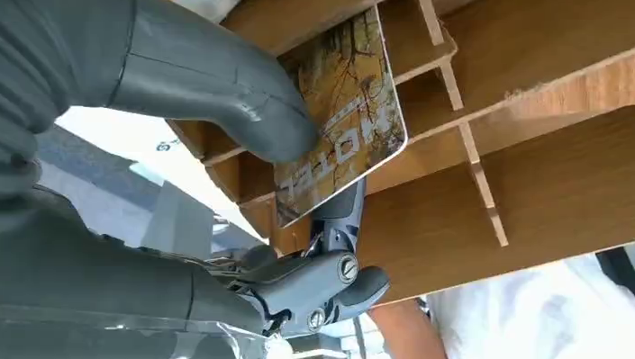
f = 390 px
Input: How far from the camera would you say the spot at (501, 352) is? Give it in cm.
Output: Estimated at 72.1 centimetres.
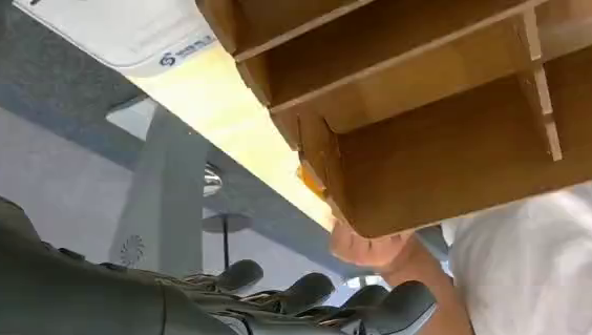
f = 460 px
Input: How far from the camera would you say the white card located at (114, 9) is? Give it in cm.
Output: Estimated at 22.2 centimetres.
